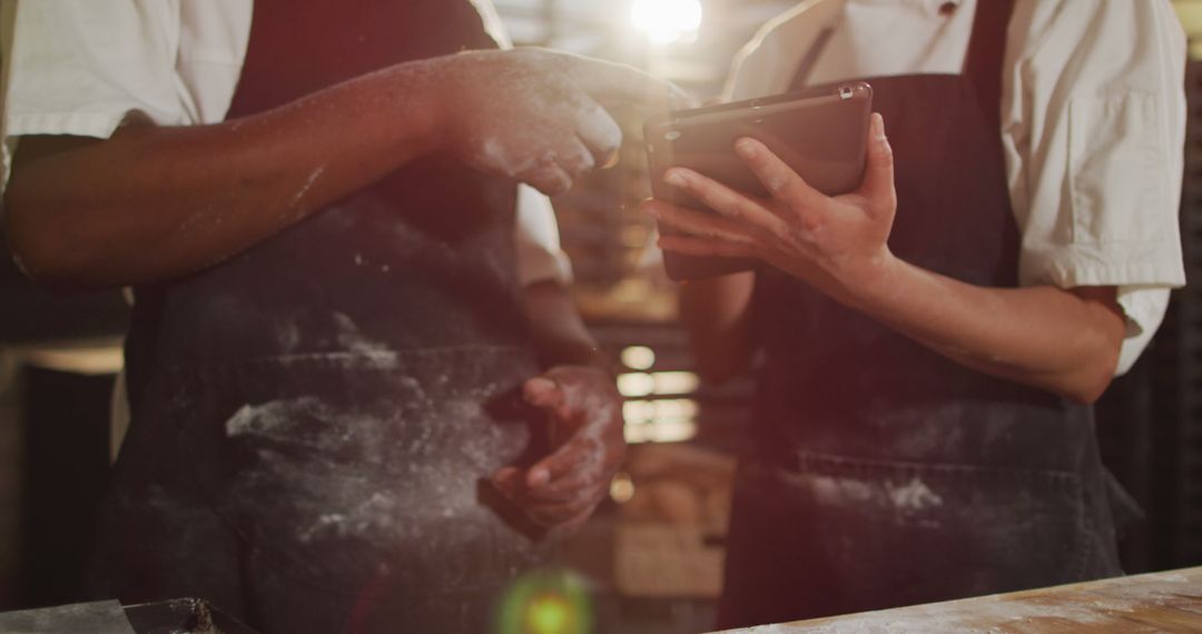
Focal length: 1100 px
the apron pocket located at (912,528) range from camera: 109.1cm.
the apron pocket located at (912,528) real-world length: 34.4cm.
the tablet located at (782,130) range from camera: 89.5cm.
